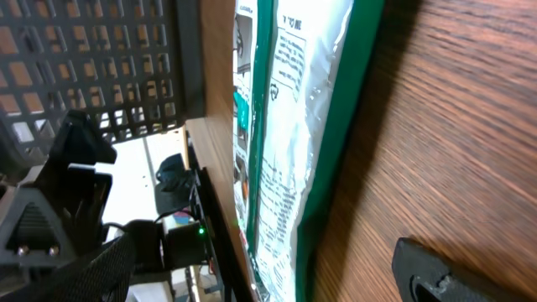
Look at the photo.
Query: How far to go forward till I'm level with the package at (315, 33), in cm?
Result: 2.8 centimetres
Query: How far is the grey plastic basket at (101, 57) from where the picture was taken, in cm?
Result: 33.4 centimetres
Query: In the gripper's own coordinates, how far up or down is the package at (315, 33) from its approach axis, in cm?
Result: Up: 6.9 centimetres
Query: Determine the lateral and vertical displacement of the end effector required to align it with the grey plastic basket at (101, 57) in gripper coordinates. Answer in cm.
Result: Left: 20.5 centimetres, up: 3.7 centimetres
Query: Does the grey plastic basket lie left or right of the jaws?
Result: Left
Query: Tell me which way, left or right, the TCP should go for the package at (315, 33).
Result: Right
